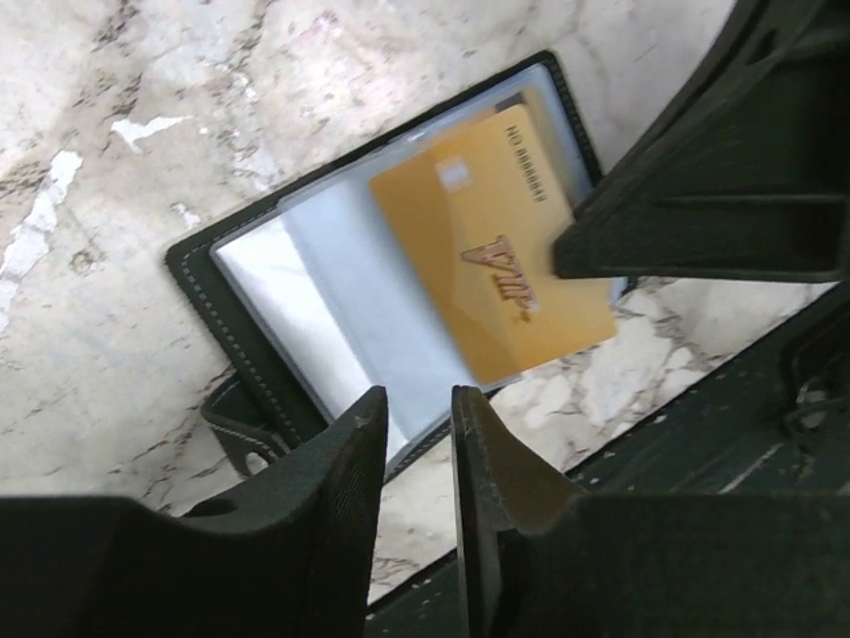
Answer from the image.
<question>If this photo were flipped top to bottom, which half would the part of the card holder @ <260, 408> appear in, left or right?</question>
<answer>left</answer>
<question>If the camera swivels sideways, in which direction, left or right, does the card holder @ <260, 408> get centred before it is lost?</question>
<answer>left</answer>
